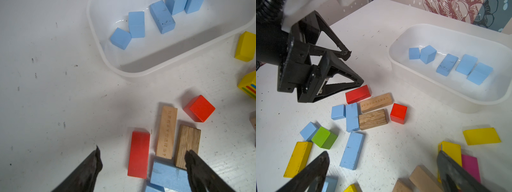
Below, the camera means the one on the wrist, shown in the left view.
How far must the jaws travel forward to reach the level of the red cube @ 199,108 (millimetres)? 75
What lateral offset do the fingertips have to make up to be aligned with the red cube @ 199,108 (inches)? 3.4 right
